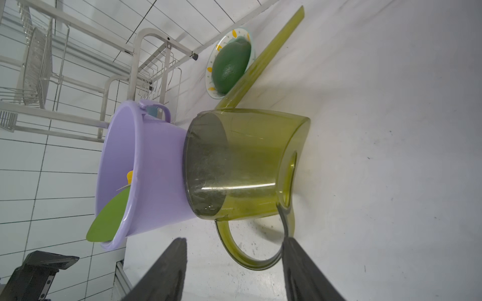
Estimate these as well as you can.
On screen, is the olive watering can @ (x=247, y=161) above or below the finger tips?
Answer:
above
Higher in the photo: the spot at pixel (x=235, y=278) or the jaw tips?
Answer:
the jaw tips
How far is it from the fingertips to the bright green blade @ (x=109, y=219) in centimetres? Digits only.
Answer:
23.7
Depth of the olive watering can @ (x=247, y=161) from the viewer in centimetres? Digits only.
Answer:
20.1
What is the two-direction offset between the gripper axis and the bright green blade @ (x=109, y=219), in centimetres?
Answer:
left by 18.1 / down by 10.4
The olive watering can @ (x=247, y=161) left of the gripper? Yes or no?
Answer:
no
